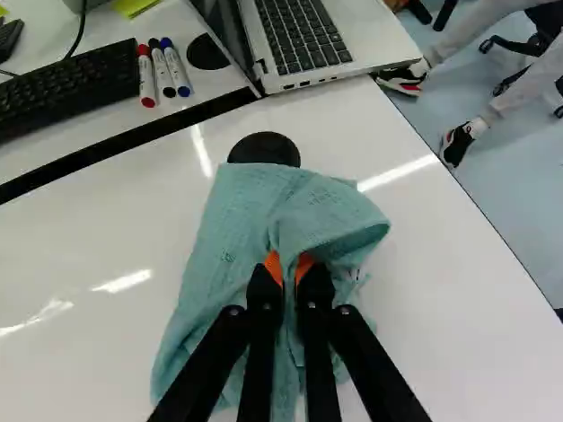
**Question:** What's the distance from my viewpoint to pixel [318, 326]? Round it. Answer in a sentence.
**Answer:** The distance between the camera and pixel [318, 326] comes out to 11 cm.

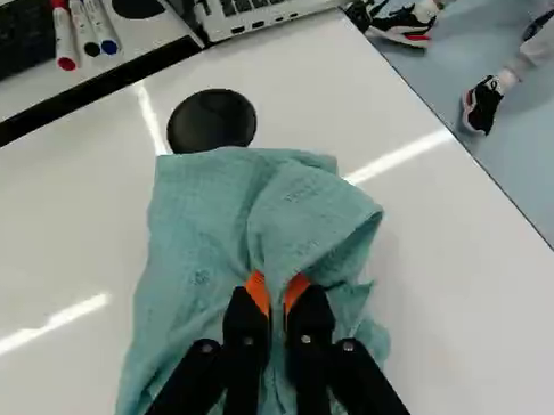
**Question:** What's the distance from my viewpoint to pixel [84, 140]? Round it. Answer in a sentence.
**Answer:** The distance between the camera and pixel [84, 140] comes out to 28 cm.

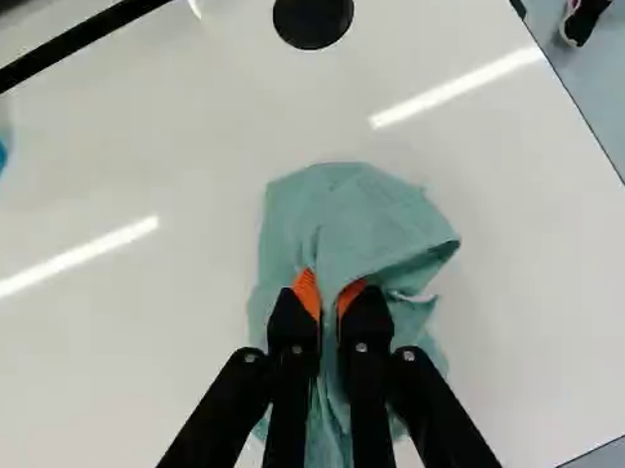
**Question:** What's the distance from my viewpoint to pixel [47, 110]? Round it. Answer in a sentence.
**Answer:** The distance between the camera and pixel [47, 110] comes out to 36 cm.

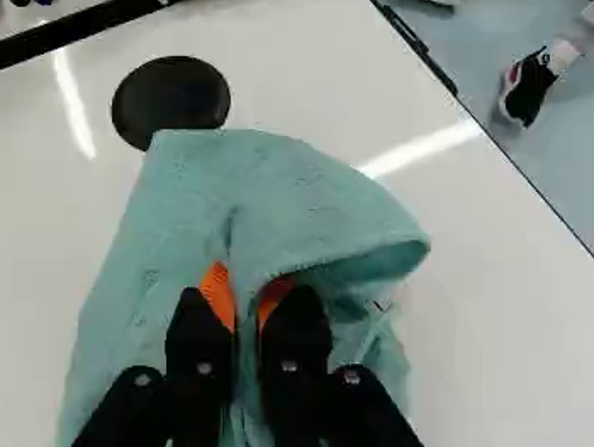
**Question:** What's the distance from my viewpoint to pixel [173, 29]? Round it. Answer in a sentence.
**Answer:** The distance between the camera and pixel [173, 29] comes out to 32 cm.

